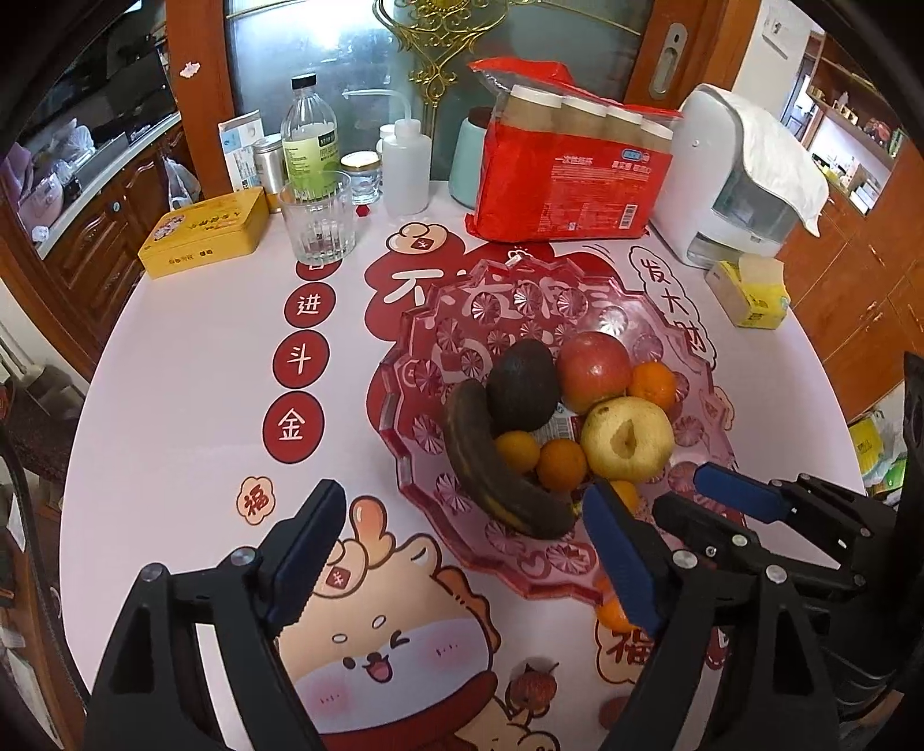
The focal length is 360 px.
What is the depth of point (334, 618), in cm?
20.0
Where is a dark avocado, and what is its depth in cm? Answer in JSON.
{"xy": [524, 392], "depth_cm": 24.9}
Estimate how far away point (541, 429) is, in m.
0.28
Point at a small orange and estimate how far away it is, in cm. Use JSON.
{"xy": [563, 463], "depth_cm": 23.9}
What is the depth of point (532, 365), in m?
0.26
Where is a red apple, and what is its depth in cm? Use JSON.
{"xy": [595, 368], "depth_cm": 25.4}
